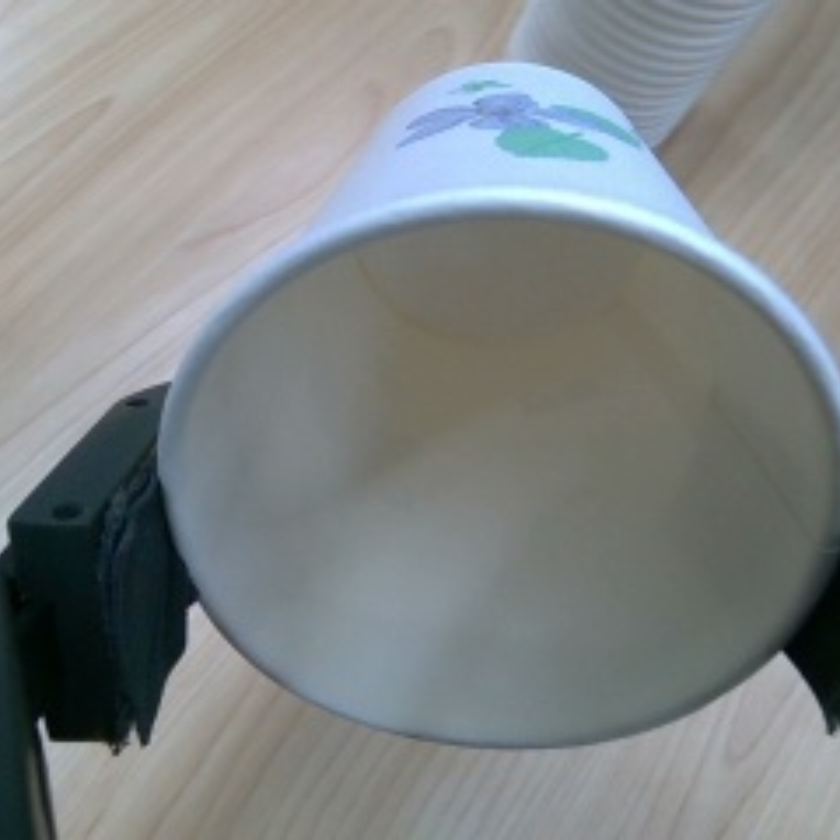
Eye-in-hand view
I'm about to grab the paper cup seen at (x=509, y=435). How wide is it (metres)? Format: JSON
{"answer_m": 0.064}
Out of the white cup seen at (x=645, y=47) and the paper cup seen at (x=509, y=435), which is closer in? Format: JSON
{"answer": "paper cup"}
